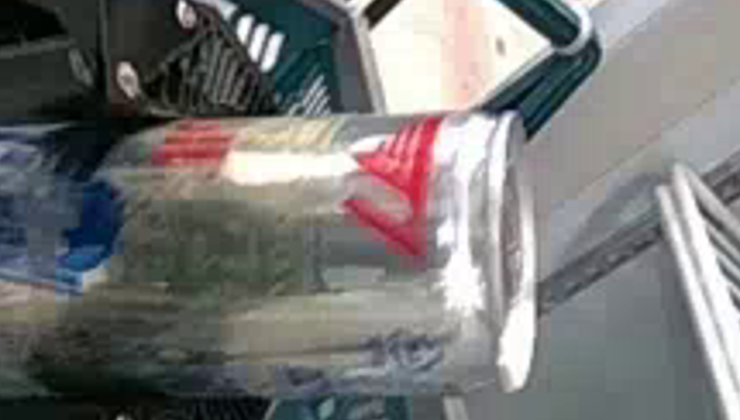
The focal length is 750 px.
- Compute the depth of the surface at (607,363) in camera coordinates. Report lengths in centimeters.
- 39.4 centimeters
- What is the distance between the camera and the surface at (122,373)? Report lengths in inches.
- 5.7 inches
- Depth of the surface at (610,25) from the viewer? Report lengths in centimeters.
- 29.4 centimeters
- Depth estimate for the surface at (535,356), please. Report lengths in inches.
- 15.5 inches
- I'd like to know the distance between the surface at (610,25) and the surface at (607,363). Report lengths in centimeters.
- 19.2 centimeters
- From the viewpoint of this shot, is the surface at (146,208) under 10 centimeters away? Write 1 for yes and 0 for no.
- 0
